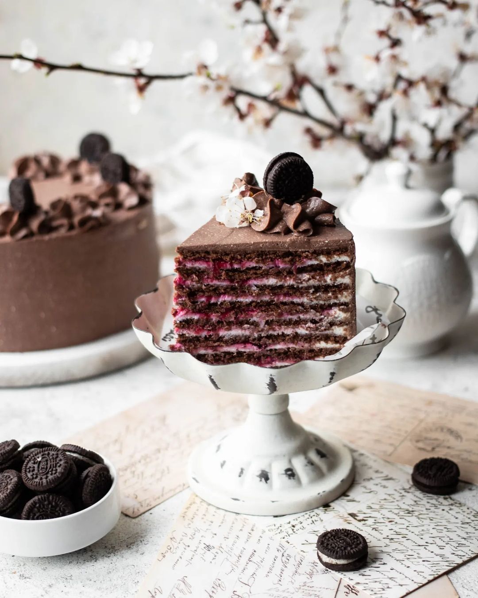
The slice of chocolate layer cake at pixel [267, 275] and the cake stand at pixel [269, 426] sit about 15.7cm from each other.
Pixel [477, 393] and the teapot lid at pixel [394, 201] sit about 22.9cm from each other.
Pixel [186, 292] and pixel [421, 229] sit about 35.6cm from each other.
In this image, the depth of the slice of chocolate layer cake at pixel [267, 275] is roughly 101.7cm.
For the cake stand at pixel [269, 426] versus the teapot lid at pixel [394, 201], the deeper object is the teapot lid.
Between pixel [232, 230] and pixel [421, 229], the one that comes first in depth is pixel [232, 230].
